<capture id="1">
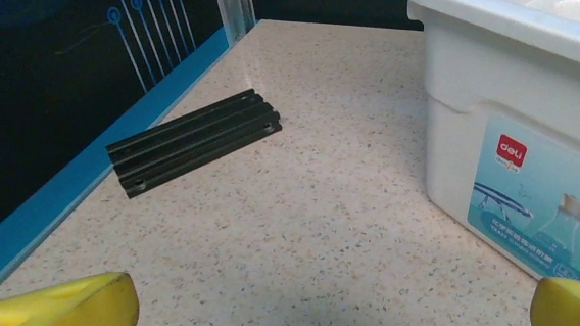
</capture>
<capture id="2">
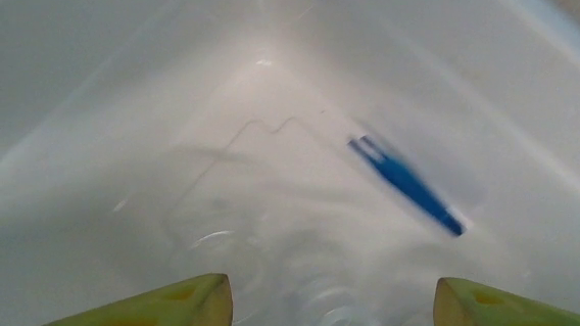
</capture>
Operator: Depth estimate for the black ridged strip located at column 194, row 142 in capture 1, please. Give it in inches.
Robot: 14.3 in.
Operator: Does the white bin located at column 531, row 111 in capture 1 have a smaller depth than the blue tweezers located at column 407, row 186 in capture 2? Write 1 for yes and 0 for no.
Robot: 1
